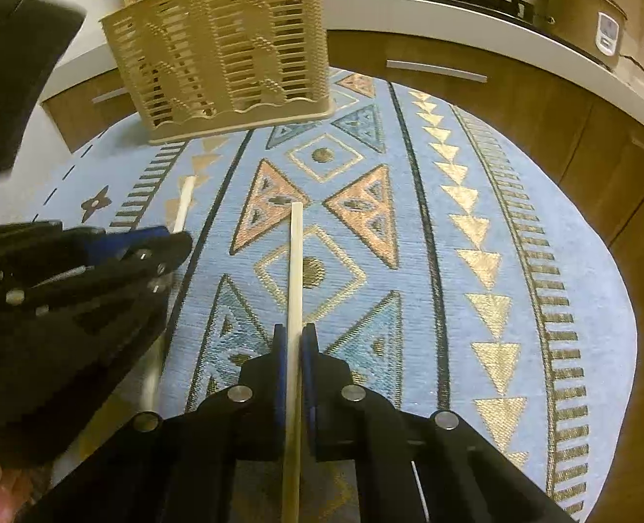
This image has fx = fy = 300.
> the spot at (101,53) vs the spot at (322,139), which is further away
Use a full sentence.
Ranking the spot at (101,53) and the spot at (322,139) by depth, the farther comes out as the spot at (101,53).
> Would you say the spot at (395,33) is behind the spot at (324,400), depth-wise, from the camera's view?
yes
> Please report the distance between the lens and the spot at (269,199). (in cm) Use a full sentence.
The camera sees the spot at (269,199) at a depth of 18.5 centimetres.
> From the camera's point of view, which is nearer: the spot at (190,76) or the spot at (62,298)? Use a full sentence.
In the depth comparison of the spot at (190,76) and the spot at (62,298), the closer one is the spot at (62,298).
